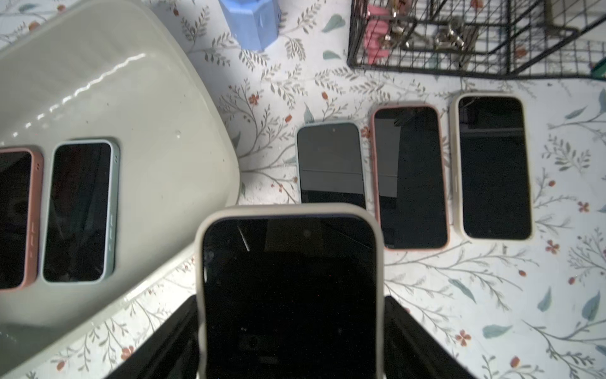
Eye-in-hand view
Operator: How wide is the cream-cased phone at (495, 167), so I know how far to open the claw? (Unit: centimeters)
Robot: around 8.3 centimeters
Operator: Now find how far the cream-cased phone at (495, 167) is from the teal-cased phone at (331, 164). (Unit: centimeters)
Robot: around 18.3 centimeters
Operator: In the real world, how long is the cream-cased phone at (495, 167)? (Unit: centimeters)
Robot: around 15.5 centimeters
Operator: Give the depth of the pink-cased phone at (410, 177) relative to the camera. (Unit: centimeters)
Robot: around 23.9 centimeters
